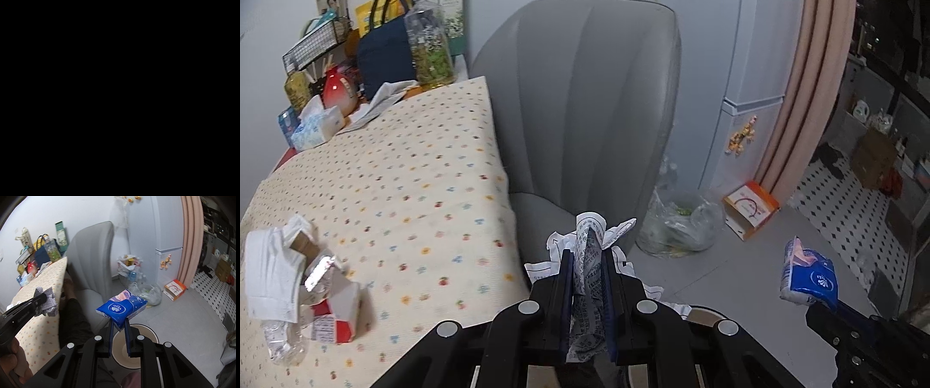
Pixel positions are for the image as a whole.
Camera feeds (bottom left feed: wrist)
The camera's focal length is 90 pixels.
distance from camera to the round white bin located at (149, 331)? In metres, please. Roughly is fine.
Approx. 0.43 metres
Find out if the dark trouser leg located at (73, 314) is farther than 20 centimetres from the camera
Yep
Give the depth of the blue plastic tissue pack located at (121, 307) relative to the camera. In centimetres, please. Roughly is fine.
Approx. 13 centimetres
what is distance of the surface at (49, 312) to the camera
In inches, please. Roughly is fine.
Approx. 6 inches
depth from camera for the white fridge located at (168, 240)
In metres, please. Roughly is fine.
Approx. 0.61 metres
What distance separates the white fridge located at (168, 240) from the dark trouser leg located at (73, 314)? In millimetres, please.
Approx. 934 millimetres
